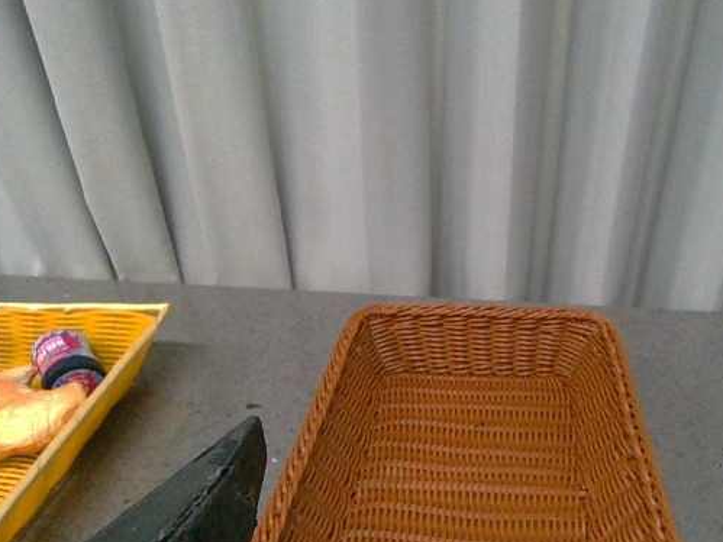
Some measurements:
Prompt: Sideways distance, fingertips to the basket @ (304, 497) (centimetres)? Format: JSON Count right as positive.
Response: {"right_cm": -9.8}

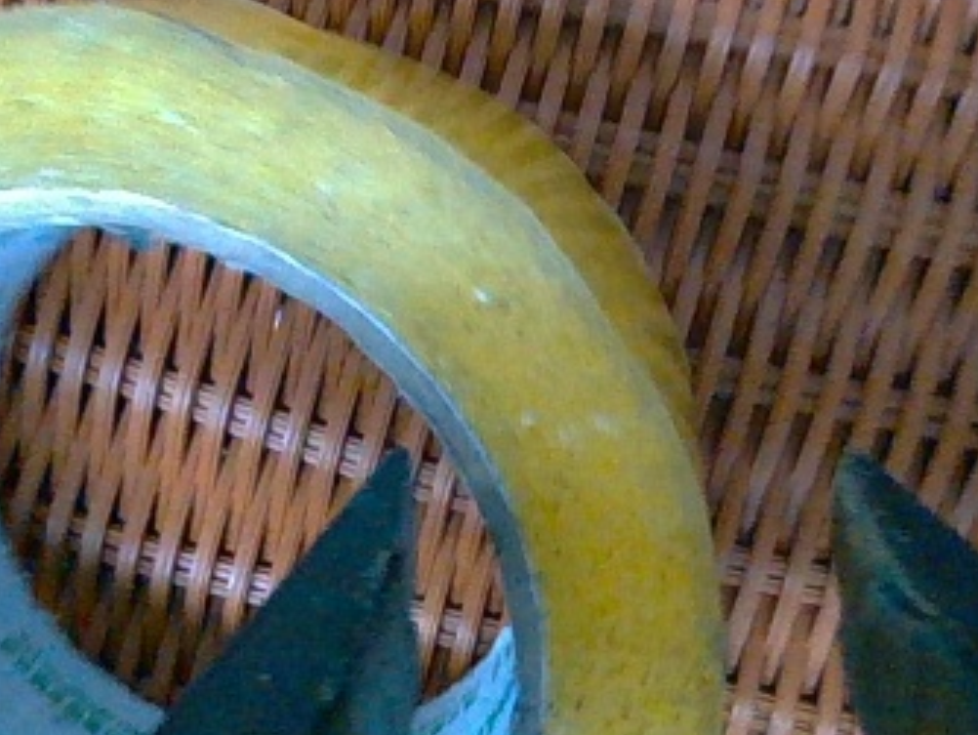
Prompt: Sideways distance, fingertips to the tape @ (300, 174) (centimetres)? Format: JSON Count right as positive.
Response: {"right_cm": -2.5}

